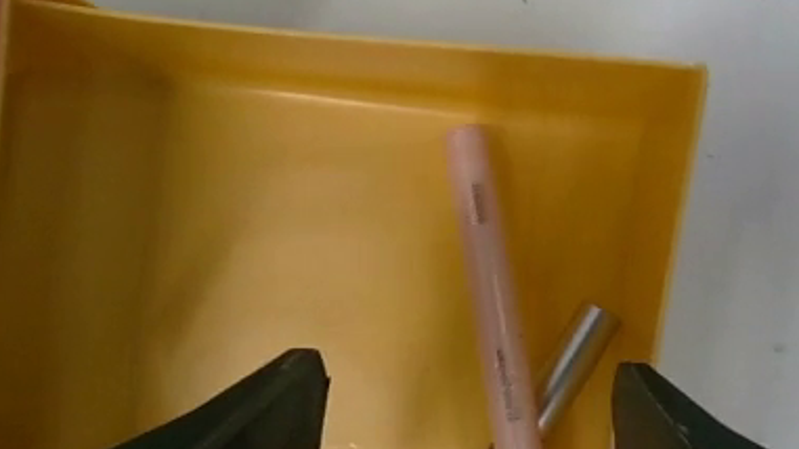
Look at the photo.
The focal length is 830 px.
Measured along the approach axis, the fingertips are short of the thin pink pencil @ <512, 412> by 0.036m.
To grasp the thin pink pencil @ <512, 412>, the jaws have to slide right.
